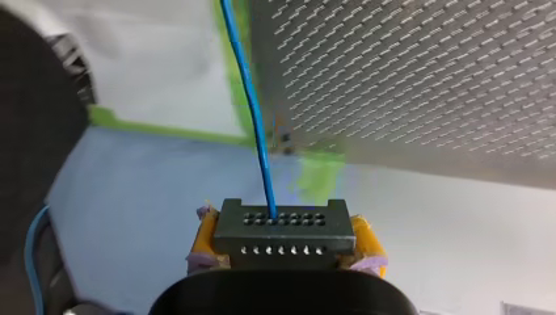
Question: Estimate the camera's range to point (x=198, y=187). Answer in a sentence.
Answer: That's 32.3 inches.

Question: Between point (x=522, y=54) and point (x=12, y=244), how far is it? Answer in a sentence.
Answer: It comes to 27.9 inches.

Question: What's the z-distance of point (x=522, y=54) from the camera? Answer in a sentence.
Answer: It's roughly 15.8 inches from the lens.

